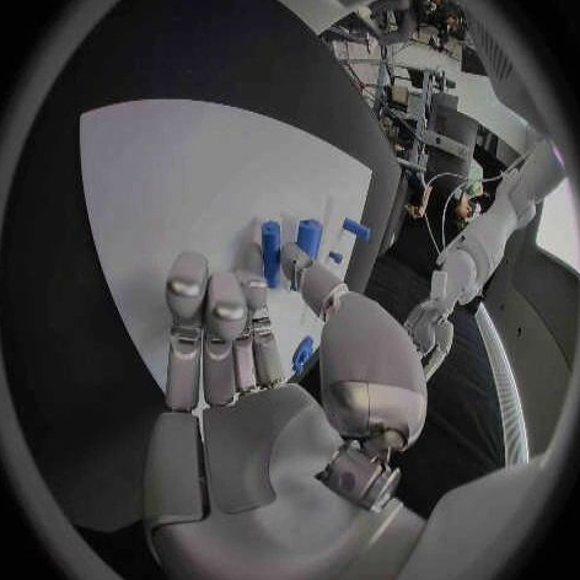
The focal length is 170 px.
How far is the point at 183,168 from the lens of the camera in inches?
3.11

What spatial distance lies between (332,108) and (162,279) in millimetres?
225

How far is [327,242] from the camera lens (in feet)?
0.803

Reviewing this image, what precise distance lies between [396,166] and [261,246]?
1.921 ft

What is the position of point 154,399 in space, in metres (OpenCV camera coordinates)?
(-0.136, 0.089, 0.118)

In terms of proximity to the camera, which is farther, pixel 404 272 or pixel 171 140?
pixel 404 272

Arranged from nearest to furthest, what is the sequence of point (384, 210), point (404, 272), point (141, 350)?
point (141, 350), point (384, 210), point (404, 272)

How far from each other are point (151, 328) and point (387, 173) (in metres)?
0.575

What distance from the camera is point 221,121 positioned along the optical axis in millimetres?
83

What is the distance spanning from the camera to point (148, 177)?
65 millimetres

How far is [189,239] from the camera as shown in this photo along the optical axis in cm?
10.1

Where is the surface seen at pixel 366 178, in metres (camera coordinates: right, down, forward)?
(0.157, -0.181, 0.287)

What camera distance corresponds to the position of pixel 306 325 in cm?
32.3

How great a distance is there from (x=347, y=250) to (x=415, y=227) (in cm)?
278.1

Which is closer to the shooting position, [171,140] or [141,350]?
[171,140]

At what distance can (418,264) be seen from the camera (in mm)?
2340

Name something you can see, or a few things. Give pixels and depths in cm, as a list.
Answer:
- board (181,181): 8.1 cm

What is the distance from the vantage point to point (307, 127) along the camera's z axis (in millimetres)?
137
